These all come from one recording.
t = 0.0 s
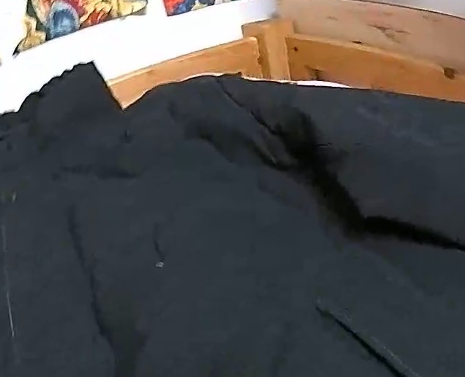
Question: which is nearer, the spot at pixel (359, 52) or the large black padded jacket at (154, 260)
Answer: the large black padded jacket at (154, 260)

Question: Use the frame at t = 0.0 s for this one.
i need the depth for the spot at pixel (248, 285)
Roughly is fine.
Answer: approximately 9 inches

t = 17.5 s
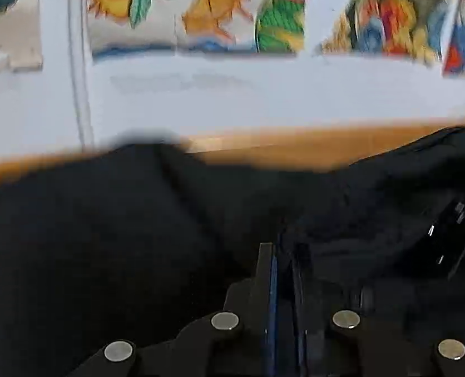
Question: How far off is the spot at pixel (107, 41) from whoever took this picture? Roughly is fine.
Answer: approximately 13 inches

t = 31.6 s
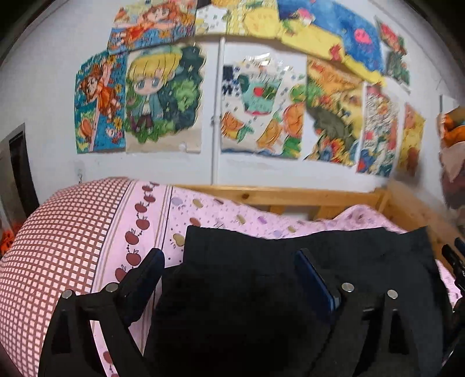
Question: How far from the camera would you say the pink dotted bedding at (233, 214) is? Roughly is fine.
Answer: approximately 13 inches

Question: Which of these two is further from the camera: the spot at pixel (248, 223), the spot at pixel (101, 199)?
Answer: the spot at pixel (248, 223)

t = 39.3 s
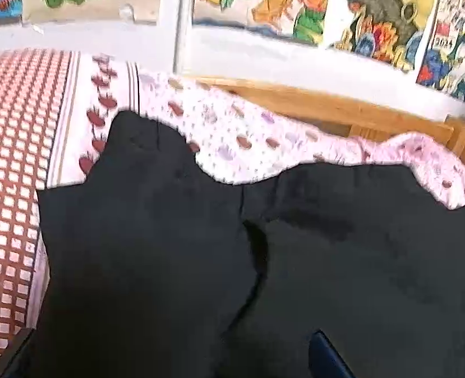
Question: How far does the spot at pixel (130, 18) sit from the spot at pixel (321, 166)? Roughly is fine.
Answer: approximately 19 inches

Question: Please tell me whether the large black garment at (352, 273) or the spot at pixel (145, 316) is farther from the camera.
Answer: the large black garment at (352, 273)

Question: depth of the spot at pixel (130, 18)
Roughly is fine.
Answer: approximately 22 inches

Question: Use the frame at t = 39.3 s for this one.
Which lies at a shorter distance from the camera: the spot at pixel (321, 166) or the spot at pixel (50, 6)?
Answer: the spot at pixel (321, 166)

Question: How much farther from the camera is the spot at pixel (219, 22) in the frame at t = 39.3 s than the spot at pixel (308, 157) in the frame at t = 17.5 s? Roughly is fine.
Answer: 7 inches

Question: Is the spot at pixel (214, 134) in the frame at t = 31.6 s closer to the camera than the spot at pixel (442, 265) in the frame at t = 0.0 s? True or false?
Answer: false

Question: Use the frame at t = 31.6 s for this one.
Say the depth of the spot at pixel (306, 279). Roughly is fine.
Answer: approximately 4 inches

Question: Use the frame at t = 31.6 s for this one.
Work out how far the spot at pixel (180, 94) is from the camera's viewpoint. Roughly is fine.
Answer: approximately 17 inches

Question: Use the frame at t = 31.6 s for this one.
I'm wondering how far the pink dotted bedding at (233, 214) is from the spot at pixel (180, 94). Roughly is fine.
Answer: approximately 15 inches

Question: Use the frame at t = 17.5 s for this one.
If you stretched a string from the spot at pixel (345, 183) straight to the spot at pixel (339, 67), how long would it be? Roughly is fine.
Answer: approximately 11 inches

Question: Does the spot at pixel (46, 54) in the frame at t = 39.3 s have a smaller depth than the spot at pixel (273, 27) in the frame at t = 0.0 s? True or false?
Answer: true

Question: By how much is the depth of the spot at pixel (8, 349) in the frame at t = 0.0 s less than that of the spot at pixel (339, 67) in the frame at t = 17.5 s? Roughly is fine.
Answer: 9 inches

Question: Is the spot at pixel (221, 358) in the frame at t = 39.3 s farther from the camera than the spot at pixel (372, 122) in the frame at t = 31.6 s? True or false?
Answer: false

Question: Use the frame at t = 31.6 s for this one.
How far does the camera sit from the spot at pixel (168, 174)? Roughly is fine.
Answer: approximately 22 inches

